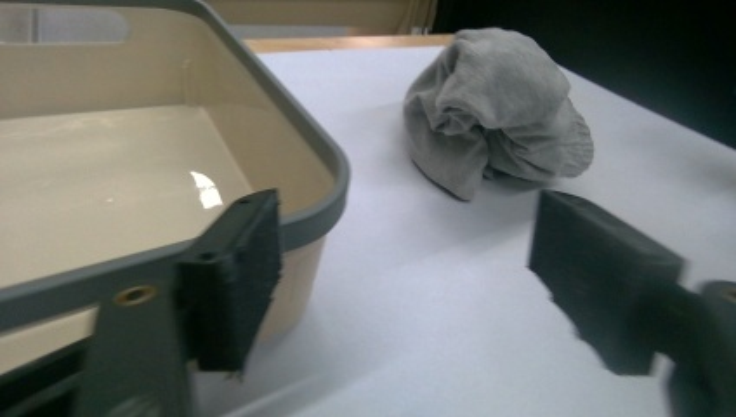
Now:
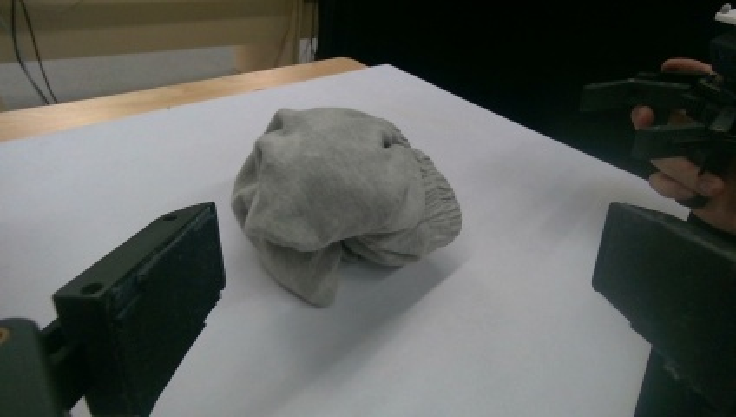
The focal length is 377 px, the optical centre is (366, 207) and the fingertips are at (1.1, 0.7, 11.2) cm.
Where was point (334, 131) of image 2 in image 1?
[516, 39]
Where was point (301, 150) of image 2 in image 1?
[493, 47]
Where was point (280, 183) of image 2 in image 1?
[476, 68]
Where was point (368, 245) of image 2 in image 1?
[514, 153]
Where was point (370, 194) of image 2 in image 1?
[543, 88]
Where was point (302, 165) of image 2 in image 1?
[495, 57]
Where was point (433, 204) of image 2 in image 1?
[571, 134]
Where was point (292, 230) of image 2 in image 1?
[480, 103]
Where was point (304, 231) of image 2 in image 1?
[487, 108]
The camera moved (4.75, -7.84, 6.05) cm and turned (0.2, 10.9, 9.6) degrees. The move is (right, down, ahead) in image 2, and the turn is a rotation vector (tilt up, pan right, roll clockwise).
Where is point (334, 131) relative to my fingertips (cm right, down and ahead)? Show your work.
In image 1: (516, 39)
Lens distortion: small
Without the rotation = (516, 39) rotated by (-0.2, -10.9, -9.6) degrees = (410, 33)
Disparity in y = 33 - 131 = -98 px
Pixels from centre = 33 - 207 = -174 px
Depth = (focal length * move down - pixels from centre * move ahead) / disparity = (377 * (-7.84) - (-174) * 6.05) / (-98) = (-2955.68 - (-1052.7)) / (-98) = -1902.98 / (-98) = 19.4 cm
Right of the camera = (x - centre x) * depth / focal length = (334 - 366) * 19.4 / 377 = -1.6 cm
Down from the camera = (y - centre y) * depth / focal length = (131 - 207) * 19.4 / 377 = -3.9 cm
Offset = (right, down, depth) - fingertips = (-1.6, -3.9, 19.4) - (1.1, 0.7, 11.2) = (-2.7, -4.6, 8.2) cm
Between the fingers? no
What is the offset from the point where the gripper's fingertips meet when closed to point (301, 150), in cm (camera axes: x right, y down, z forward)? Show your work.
In image 1: (493, 47)
Lens distortion: small
Without the rotation = (493, 47) rotated by (-0.2, -10.9, -9.6) degrees = (391, 42)
Disparity in y = 42 - 150 = -108 px
Pixels from centre = 42 - 207 = -165 px
Depth = (focal length * move down - pixels from centre * move ahead) / disparity = (377 * (-7.84) - (-165) * 6.05) / (-108) = (-2955.68 - (-998.25)) / (-108) = -1957.43 / (-108) = 18.1 cm
Right of the camera = (x - centre x) * depth / focal length = (301 - 366) * 18.1 / 377 = -3.1 cm
Down from the camera = (y - centre y) * depth / focal length = (150 - 207) * 18.1 / 377 = -2.7 cm
Offset = (right, down, depth) - fingertips = (-3.1, -2.7, 18.1) - (1.1, 0.7, 11.2) = (-4.2, -3.4, 6.9) cm
Between the fingers? no
